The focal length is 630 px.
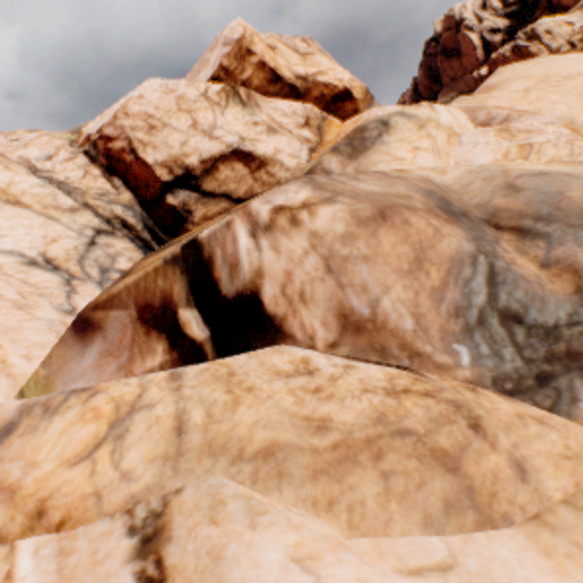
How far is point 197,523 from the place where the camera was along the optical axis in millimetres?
6129

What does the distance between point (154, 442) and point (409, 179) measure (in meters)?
6.12

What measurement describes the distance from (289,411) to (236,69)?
1965 centimetres

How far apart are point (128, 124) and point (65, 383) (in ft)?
45.0

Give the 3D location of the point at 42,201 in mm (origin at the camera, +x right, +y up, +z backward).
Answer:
(-7871, 2859, -18853)

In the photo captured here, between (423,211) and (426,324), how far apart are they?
1.72 meters

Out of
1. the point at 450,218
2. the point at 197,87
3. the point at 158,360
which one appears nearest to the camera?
the point at 158,360

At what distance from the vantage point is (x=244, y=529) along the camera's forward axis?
5.90 m

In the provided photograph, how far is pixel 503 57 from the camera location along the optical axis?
77376 millimetres

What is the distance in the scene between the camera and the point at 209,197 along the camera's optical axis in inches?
795

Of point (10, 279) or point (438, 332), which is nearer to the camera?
point (438, 332)

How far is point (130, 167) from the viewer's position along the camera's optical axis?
21.0 meters

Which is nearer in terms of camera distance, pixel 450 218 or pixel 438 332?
pixel 438 332

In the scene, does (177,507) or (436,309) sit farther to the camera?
(436,309)

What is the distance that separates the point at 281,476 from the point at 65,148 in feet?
60.6

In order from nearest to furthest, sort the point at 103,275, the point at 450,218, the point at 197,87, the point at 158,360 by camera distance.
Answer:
the point at 158,360
the point at 450,218
the point at 103,275
the point at 197,87

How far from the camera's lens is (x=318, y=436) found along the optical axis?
7405 millimetres

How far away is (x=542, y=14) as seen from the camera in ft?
266

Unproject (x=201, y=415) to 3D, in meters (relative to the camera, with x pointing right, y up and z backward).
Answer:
(-1.12, -1.46, -7.56)

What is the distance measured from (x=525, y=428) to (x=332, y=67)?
22.0 m

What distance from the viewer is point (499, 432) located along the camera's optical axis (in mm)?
7594

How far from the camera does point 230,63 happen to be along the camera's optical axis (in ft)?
79.2

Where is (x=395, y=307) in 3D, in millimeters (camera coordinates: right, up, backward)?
(1417, -193, -9103)
